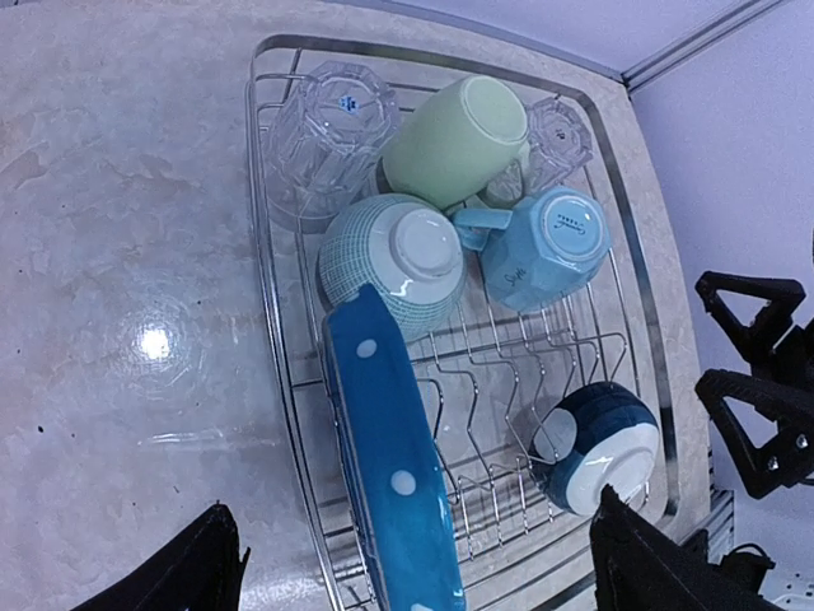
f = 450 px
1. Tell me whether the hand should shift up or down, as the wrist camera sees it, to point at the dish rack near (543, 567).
Down.
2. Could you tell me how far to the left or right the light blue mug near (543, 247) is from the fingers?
Right by 0.086 m.
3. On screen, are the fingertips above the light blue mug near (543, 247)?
No.
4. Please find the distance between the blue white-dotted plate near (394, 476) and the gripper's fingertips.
0.044 m.
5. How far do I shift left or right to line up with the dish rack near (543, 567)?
Right by 0.134 m.
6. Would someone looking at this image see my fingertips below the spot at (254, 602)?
No.
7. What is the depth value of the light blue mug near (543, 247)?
0.278 m.
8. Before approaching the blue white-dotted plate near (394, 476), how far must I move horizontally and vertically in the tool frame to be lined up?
Left by 0.005 m, down by 0.022 m.
